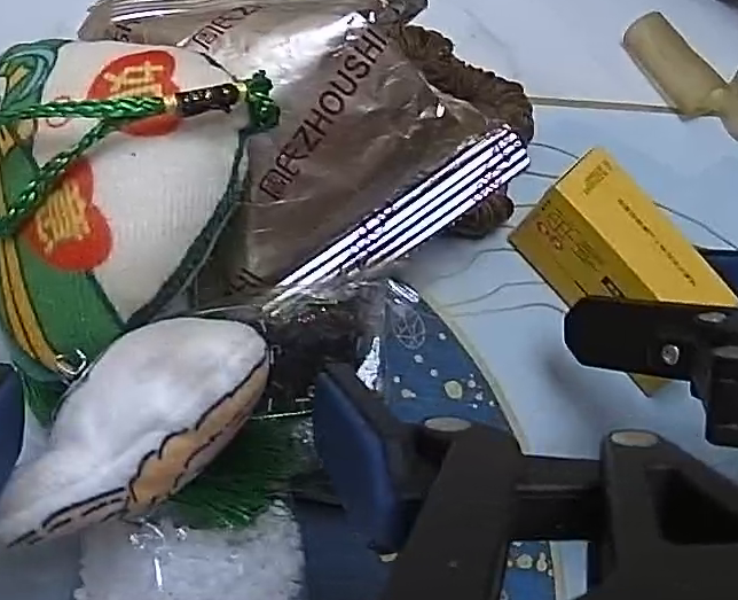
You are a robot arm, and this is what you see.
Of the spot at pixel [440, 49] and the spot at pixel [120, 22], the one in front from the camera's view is the spot at pixel [120, 22].
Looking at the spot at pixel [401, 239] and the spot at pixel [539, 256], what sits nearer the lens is the spot at pixel [401, 239].
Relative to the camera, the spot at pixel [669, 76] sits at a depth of 0.346 m.
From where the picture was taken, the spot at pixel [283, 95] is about 0.188 m away.
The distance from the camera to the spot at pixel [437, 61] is 0.288 m.
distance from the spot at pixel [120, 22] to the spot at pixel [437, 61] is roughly 0.122 m
